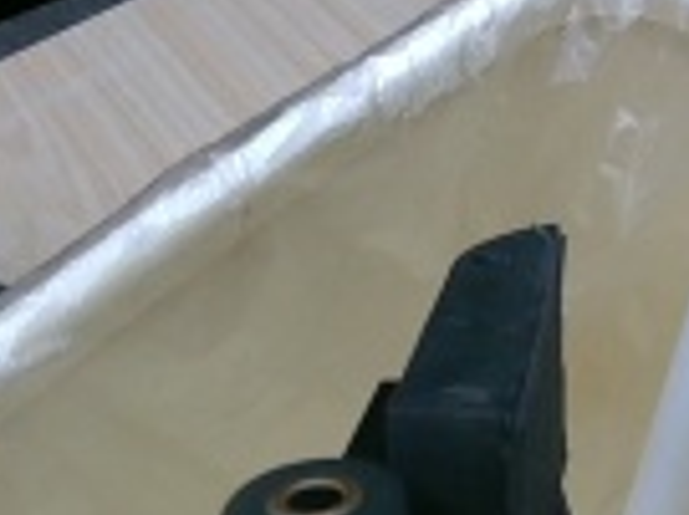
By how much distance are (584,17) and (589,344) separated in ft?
0.23

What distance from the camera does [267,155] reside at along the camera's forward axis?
174mm

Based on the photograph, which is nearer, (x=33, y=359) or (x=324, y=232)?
(x=33, y=359)

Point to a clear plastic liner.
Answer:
(324, 114)

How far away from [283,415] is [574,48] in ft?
0.27

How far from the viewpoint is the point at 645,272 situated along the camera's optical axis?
199 mm

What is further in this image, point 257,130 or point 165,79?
point 165,79

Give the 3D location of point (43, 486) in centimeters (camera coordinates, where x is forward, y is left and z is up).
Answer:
(17.2, 4.1, -3.2)

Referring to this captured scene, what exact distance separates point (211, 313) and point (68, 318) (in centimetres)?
2.3

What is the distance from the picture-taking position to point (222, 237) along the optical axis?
175 millimetres

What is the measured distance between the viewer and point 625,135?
18.9cm

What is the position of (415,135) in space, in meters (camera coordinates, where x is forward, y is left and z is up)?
(0.186, -0.012, 0.020)

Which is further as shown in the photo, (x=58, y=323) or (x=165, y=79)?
(x=165, y=79)

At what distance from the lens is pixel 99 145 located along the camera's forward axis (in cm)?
40.0

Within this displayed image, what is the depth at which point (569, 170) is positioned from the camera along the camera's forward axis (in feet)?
0.64

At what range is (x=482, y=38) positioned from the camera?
18.4 cm

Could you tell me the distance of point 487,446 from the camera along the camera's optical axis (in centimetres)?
7.1
